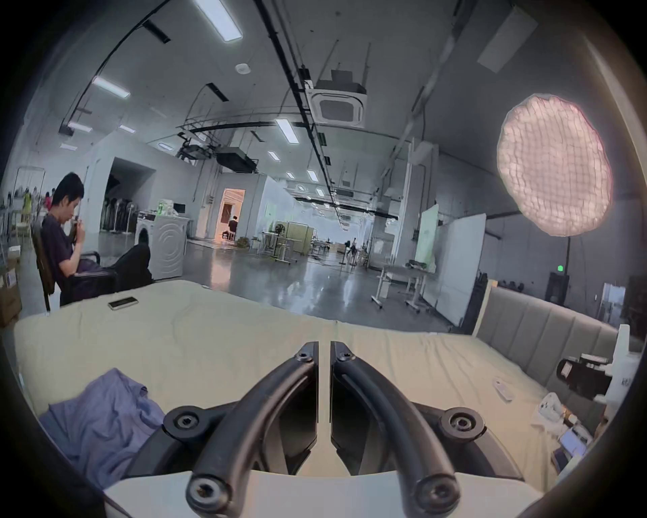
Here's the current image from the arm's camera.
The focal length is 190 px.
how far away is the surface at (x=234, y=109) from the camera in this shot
4.3 m
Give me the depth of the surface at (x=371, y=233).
7.1 m
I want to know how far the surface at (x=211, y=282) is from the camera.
2.5 m
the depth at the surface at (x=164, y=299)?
0.7 m
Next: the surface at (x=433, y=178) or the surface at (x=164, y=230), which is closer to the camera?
The surface at (x=164, y=230)
